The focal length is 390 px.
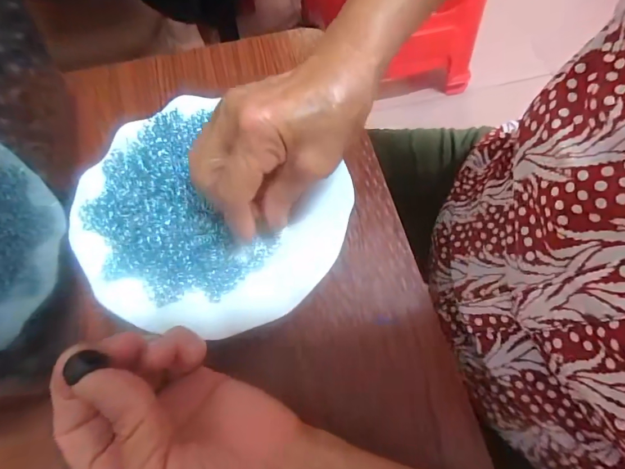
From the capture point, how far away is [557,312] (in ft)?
0.681

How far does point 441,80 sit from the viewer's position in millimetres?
987

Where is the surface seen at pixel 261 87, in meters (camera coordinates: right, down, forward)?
(-0.029, -0.083, 0.222)

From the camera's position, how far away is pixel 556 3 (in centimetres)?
88.8

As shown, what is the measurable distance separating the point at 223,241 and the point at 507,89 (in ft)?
3.302

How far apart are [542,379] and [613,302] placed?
98 mm

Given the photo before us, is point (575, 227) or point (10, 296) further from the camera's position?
point (10, 296)

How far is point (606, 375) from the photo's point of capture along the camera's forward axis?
0.185 m

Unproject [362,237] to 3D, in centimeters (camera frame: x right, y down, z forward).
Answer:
(3.7, 0.2, 29.0)

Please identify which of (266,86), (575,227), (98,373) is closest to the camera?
(98,373)

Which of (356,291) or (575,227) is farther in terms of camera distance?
(356,291)

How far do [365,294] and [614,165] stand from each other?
16.0 centimetres

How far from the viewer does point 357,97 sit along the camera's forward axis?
0.718 feet

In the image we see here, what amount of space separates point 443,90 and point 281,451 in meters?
1.011

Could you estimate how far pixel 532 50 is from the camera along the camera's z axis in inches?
38.14

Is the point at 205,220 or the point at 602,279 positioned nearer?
the point at 602,279

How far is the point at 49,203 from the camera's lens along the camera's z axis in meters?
0.273

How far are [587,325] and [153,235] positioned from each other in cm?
25.2

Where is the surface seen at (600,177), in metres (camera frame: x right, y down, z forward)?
(0.132, -0.026, 0.181)

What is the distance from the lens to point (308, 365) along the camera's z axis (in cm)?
26.1

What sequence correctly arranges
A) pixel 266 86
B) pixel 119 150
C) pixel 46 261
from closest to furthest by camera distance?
pixel 266 86 → pixel 46 261 → pixel 119 150

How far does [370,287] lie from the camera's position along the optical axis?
0.918 ft

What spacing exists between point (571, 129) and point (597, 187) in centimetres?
3.5
